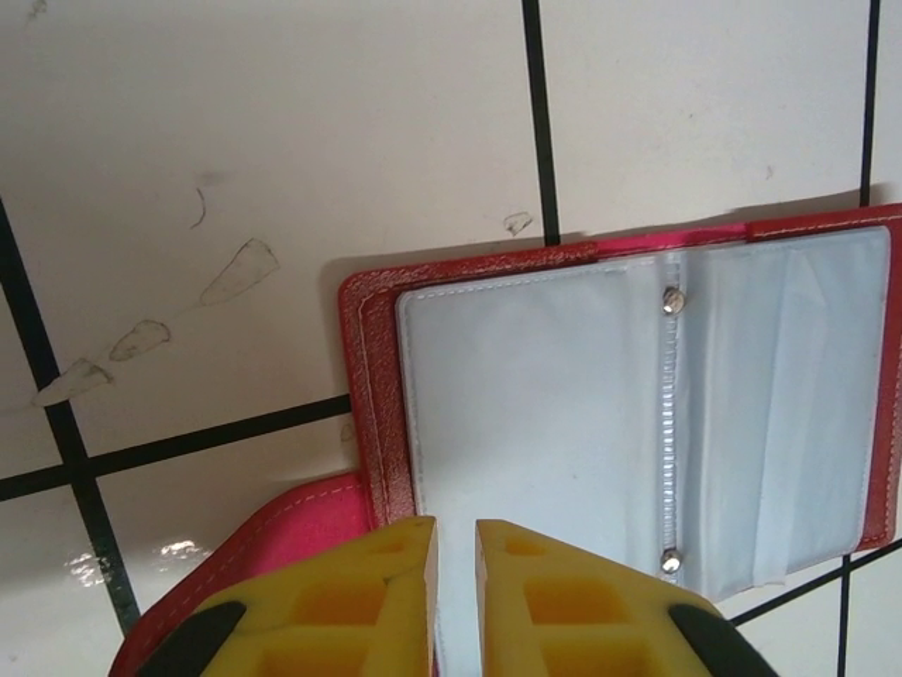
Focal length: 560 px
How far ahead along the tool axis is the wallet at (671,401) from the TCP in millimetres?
Around 45 millimeters.

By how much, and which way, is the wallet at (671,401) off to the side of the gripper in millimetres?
52 millimeters to the right.

